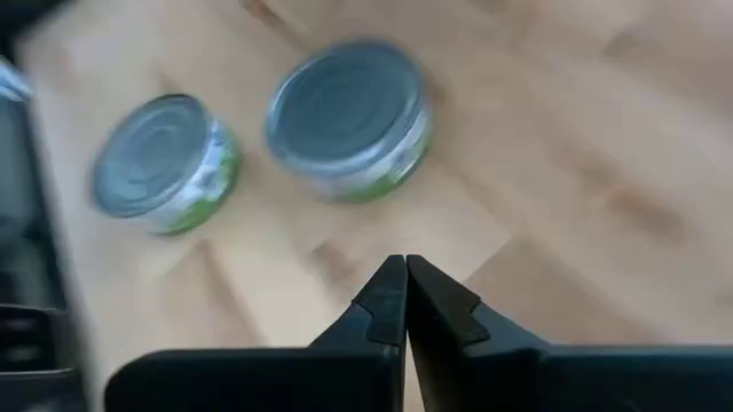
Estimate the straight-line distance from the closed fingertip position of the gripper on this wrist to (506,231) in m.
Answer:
0.079

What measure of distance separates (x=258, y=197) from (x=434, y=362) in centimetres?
17.3

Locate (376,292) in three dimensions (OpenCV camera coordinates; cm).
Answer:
(0.1, 1.8, 7.9)

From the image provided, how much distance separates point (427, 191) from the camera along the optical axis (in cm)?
19.0

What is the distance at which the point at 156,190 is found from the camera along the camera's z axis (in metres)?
0.205

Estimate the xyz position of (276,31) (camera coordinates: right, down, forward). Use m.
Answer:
(-0.075, -0.137, 0.286)

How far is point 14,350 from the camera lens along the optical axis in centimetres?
18.3

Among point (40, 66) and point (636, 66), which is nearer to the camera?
point (636, 66)

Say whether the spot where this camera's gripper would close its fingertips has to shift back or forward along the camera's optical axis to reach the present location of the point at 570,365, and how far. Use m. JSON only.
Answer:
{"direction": "back", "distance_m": 0.074}

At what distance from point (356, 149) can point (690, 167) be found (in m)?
0.145

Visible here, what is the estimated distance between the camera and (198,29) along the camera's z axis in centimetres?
32.3

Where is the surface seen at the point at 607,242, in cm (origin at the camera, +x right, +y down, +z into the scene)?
(9.9, 1.5, 15.6)

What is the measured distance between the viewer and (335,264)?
7.42 inches

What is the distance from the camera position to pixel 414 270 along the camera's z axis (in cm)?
9.3

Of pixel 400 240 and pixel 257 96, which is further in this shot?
pixel 257 96

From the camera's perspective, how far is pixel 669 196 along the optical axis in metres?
0.156

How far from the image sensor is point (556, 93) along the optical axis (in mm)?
192

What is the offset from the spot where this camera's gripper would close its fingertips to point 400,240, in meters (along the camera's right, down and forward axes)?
(0.003, -0.002, 0.074)

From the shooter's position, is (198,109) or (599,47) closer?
(599,47)

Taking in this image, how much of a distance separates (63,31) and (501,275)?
0.528 metres

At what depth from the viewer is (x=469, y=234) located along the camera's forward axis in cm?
17.4

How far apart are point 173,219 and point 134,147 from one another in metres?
0.061

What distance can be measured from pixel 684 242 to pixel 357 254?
13.9cm

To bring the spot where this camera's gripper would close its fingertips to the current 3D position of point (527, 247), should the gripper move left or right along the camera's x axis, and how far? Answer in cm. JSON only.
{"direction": "right", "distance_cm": 5.8}

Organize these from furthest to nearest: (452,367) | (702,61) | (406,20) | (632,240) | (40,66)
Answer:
(40,66)
(406,20)
(702,61)
(632,240)
(452,367)

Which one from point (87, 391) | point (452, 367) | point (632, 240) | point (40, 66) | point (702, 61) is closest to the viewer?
point (452, 367)

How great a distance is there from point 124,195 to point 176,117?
5.5 centimetres
